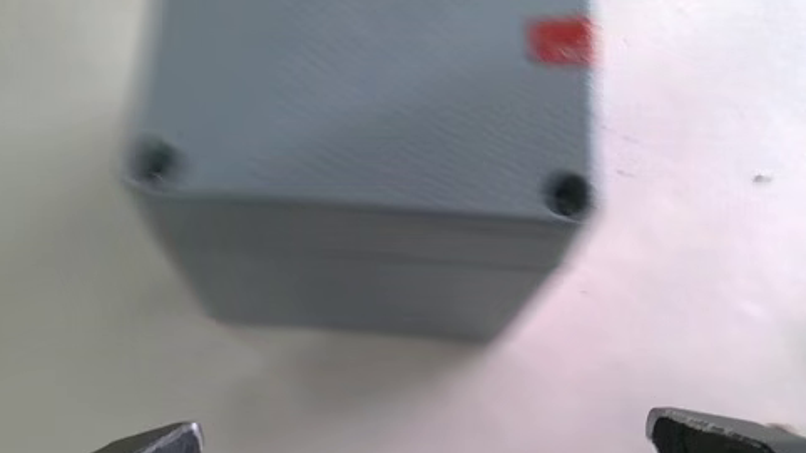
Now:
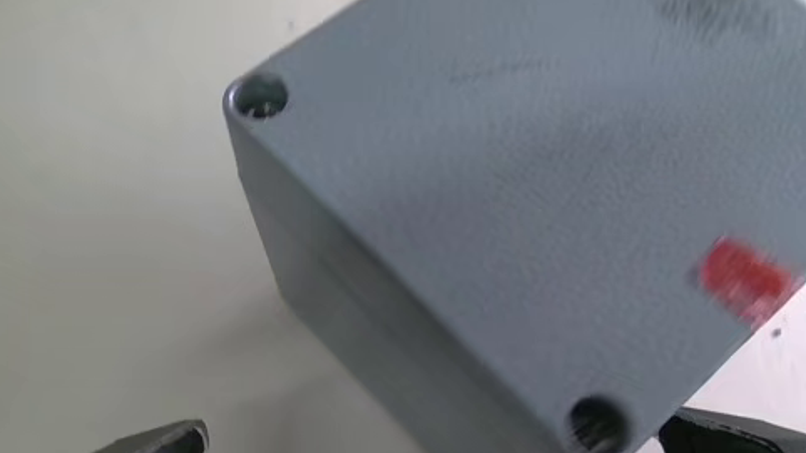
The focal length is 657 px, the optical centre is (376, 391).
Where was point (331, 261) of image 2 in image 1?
moved
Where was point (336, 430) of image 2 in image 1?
[149, 303]
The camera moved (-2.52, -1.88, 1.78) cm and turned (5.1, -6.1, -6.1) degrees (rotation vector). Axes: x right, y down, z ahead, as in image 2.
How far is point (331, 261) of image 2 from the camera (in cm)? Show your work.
In image 1: it moved, so can't triangulate
Depth: about 9.9 cm
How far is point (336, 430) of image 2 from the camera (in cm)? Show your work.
In image 1: (149, 303)
Lens distortion: small
Corrected for the turn = (149, 303) rotated by (-5.1, 6.1, 6.1) degrees = (233, 345)
Shift in x = 233 - 336 = -103 px
Pixels from centre = 233 - 376 = -143 px
Depth = (focal length * move right - pixels from centre * move ahead) / shift = (657 * (-2.52) - (-143) * 1.78) / (-103) = (-1655.64 - (-254.54)) / (-103) = -1401.1 / (-103) = 13.6 cm
